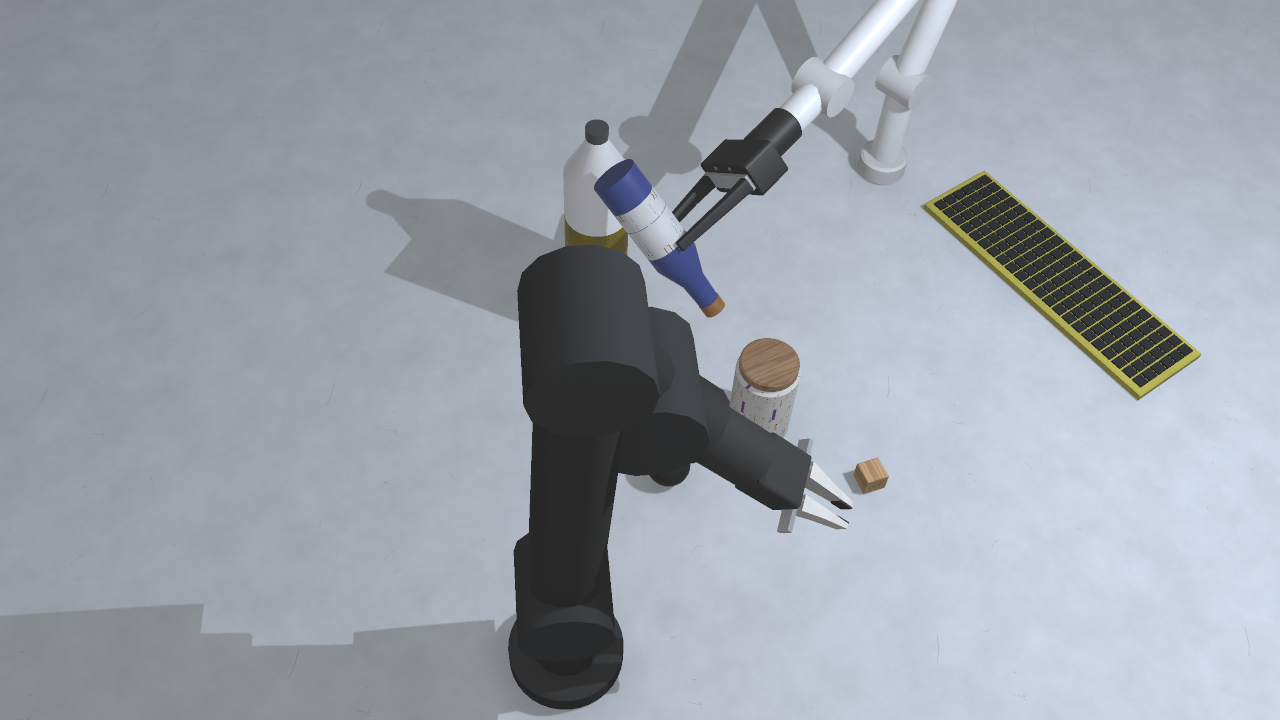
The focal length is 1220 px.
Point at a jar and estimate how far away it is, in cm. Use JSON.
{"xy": [766, 384], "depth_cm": 150.9}
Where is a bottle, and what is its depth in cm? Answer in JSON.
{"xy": [656, 231], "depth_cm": 150.4}
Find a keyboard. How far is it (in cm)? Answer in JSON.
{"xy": [1063, 284], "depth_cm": 179.3}
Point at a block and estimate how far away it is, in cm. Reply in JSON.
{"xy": [870, 475], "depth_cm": 157.1}
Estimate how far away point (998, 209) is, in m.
1.876
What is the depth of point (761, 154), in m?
1.524
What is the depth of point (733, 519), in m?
1.562
